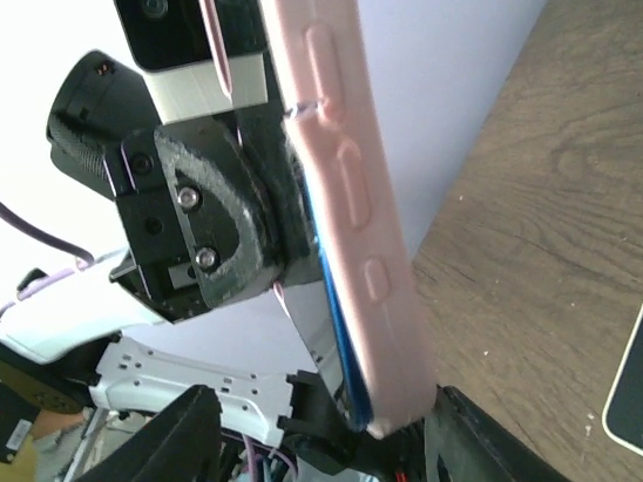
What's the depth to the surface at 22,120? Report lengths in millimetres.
I'd estimate 655 mm.
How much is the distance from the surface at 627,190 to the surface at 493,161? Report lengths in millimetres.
About 245 mm apart.
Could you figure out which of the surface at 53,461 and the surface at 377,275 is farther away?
Probably the surface at 53,461.
